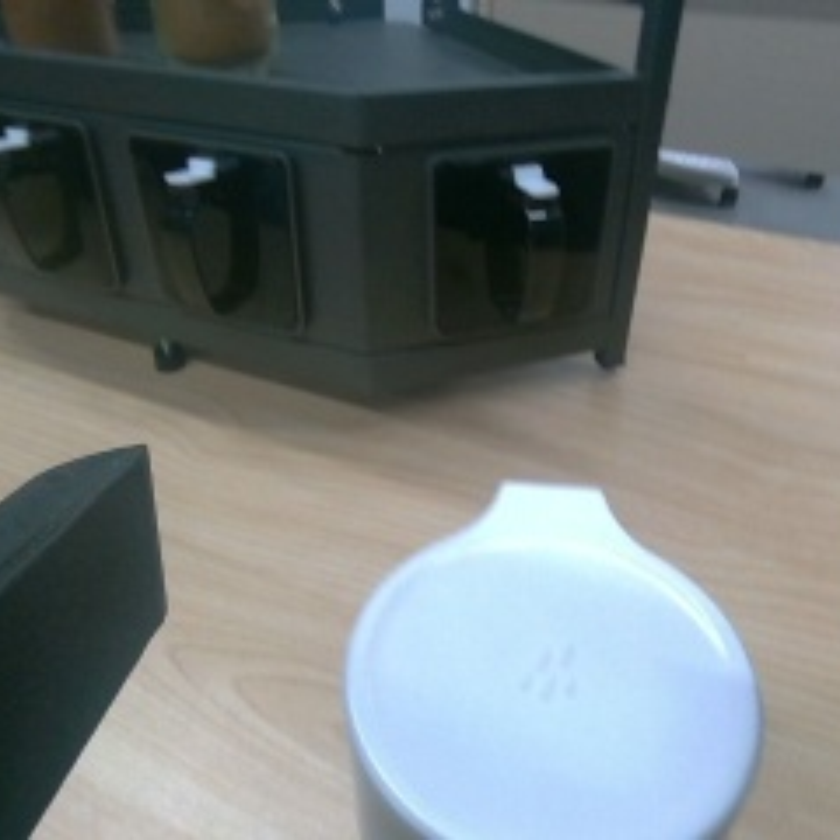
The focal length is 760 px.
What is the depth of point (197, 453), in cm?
36.7
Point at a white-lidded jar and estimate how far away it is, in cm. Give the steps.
Pixel: (551, 691)
Endpoints: (348, 661), (747, 661)
Span in the image = 747 - 348 = 399 px
Real span ≈ 6.0 cm
Distance from the camera = focal length * real span / span in the image = 760 * 6.0 / 399 = 11.4 cm
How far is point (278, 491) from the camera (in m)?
0.348
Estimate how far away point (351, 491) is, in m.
0.349
